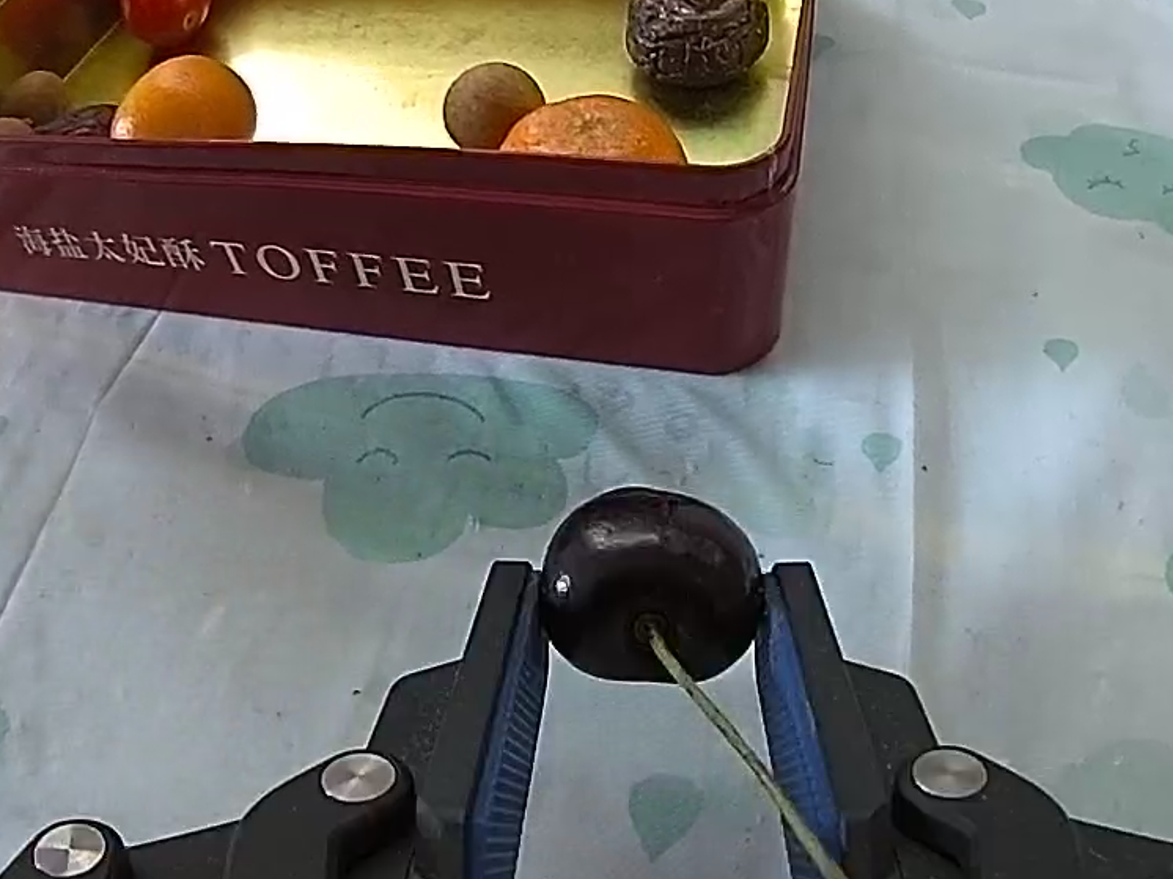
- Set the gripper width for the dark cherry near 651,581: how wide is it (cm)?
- Roughly 2.7 cm.
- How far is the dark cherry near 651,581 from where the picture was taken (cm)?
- 11.1 cm.
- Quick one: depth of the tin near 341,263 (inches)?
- Roughly 7.2 in from the viewpoint.
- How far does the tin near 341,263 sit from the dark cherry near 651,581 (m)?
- Estimated: 0.104 m.
